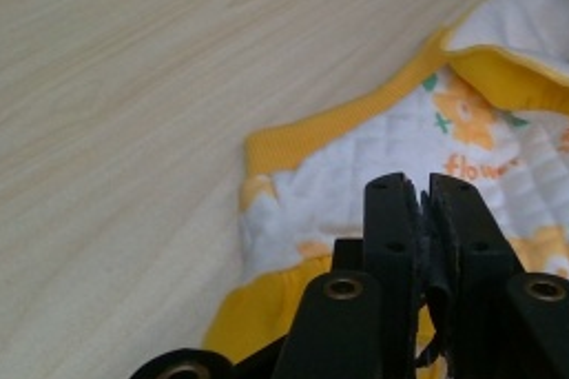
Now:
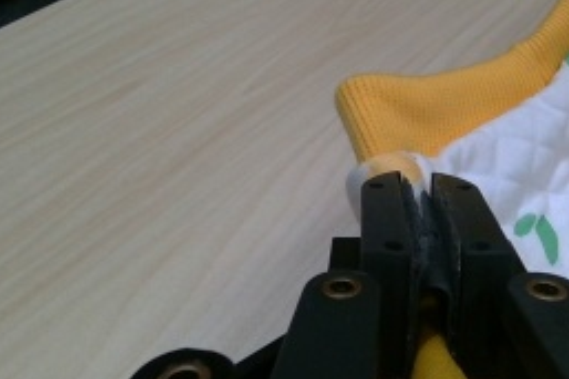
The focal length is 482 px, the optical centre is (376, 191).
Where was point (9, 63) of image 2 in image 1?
out of view
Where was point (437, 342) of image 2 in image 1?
moved
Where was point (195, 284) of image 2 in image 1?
[148, 264]
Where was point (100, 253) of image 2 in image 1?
[13, 207]
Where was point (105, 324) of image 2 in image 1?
[14, 311]
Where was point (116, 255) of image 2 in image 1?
[36, 213]
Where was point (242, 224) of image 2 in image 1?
[216, 186]
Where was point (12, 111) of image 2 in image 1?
out of view
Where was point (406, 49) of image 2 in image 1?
out of view
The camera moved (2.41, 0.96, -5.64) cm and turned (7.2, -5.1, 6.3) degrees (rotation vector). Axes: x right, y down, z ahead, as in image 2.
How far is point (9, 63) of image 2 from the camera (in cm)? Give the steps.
Same point in image 1: out of view, so can't triangulate
Estimated depth ≈ 30.1 cm
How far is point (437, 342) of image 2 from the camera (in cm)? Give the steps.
Same point in image 1: it moved, so can't triangulate
Estimated depth ≈ 8.2 cm
